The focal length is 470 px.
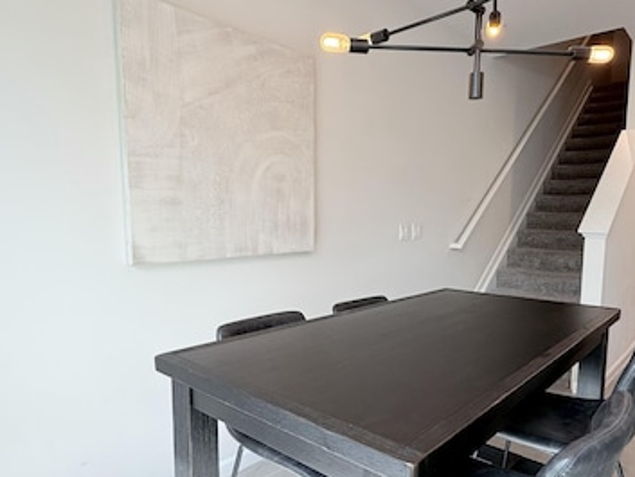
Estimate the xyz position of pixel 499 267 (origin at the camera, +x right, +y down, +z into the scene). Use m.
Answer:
(1.69, 0.28, 4.24)

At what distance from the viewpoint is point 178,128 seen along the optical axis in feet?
6.36

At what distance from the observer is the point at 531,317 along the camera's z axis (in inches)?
67.2

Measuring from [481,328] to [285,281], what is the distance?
1152mm

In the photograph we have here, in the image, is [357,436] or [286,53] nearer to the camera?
[357,436]

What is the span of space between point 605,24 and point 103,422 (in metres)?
4.02

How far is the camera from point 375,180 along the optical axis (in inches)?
116

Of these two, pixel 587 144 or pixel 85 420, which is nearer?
pixel 85 420

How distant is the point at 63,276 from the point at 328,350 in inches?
40.1

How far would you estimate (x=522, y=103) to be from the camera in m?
4.62

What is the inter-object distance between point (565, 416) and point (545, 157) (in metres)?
4.37

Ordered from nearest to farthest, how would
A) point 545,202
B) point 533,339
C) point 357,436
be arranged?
1. point 357,436
2. point 533,339
3. point 545,202

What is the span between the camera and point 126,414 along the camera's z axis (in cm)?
188

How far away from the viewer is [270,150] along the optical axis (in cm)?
228

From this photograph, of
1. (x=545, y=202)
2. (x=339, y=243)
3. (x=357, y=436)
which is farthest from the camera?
(x=545, y=202)

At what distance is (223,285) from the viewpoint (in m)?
2.18

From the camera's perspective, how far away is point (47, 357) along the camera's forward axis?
1671mm

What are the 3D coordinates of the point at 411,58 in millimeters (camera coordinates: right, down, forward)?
(636, -1185, 3198)

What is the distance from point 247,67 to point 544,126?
4050mm

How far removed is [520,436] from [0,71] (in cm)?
201

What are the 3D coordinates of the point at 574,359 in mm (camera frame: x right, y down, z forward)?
(774, 364, 1347)

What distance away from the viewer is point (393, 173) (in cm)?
309

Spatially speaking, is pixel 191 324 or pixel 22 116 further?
pixel 191 324
